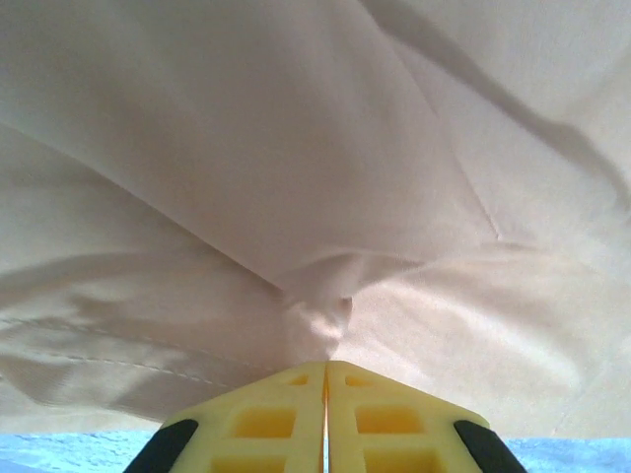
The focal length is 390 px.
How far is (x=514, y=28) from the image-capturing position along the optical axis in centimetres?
8.3

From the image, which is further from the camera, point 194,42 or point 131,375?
point 131,375

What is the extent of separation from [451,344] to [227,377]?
7.5 centimetres

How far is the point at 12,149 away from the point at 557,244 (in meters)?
0.15

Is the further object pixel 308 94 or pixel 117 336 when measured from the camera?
pixel 117 336

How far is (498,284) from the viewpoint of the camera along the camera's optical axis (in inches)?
4.90

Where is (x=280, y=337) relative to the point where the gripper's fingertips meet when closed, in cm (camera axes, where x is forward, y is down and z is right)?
(2.1, -0.5, -1.3)

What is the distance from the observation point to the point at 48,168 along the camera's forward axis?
7.9 centimetres

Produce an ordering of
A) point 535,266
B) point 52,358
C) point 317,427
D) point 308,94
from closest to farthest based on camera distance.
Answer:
point 317,427
point 308,94
point 52,358
point 535,266

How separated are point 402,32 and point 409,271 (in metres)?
0.06

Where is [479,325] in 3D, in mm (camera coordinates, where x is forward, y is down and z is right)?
(130, 30, 54)

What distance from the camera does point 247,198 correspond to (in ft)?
0.30

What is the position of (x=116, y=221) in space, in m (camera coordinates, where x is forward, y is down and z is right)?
(0.088, -0.004, -0.047)

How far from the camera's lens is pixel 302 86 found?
0.265ft

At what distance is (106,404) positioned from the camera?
0.11 m

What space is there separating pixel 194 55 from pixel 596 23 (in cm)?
8.8

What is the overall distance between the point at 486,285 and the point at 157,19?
0.11 m

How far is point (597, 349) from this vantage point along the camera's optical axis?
0.15 metres

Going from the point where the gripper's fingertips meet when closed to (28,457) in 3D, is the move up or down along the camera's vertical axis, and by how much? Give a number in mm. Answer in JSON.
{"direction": "down", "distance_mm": 38}

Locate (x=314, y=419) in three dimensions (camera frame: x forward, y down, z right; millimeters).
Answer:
(64, 30, -1)

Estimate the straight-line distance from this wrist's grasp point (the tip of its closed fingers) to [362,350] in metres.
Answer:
0.03

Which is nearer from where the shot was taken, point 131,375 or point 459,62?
point 459,62

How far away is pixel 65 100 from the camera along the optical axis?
2.85 inches

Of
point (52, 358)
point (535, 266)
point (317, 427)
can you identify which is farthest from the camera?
point (535, 266)

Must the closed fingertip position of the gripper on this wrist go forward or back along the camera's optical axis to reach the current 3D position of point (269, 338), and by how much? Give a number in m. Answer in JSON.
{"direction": "forward", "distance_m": 0.021}

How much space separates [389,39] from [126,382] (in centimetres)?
11.3

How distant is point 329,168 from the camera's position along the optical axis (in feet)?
0.30
